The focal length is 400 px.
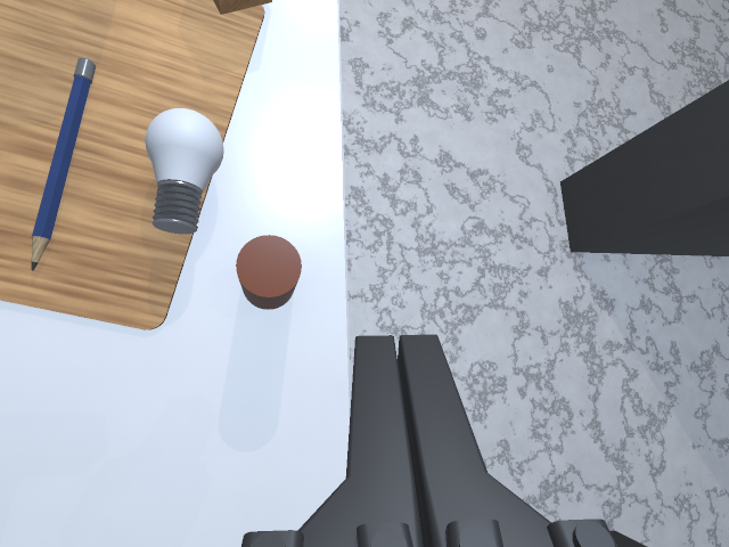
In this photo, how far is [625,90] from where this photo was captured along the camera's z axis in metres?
1.621

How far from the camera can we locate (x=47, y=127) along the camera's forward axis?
0.258 m

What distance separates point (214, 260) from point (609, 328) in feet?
4.784

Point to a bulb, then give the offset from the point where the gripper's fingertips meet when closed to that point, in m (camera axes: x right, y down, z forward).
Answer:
[181, 165], offset (-0.115, -0.086, 0.144)

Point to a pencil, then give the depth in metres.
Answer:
[62,158], 0.248 metres

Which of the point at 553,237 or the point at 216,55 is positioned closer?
the point at 216,55

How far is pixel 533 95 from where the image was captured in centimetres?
149.9

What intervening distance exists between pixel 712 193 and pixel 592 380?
65.5 cm

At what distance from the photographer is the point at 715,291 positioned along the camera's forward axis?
1512 mm

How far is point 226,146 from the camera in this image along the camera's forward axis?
0.942ft

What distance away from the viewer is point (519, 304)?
1299 millimetres

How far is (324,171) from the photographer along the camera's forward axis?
0.988 ft

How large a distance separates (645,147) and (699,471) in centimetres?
109.1

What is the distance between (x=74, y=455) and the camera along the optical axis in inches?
8.99

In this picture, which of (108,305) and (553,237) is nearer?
(108,305)

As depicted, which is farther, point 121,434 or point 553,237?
point 553,237

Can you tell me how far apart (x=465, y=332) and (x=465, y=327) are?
0.014 meters

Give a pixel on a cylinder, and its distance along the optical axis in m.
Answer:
(268, 271), 0.219 m

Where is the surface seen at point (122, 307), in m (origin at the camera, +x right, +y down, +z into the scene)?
(-0.151, 0.021, 0.247)

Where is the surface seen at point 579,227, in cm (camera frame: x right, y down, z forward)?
(72.8, -15.6, 134.7)
